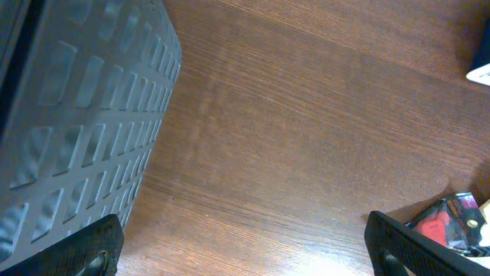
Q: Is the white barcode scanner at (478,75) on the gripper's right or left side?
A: right
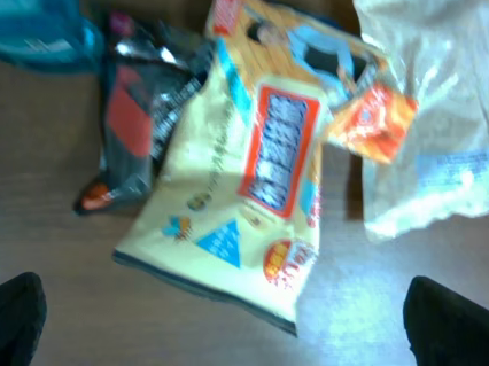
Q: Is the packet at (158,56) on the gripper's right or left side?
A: left
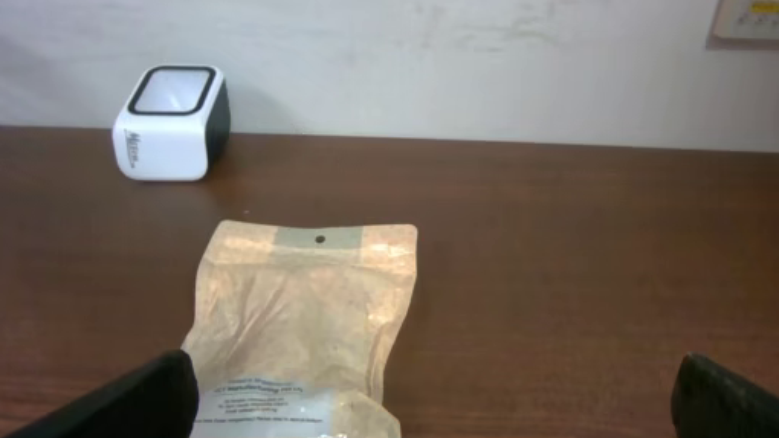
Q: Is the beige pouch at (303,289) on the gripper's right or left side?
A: left
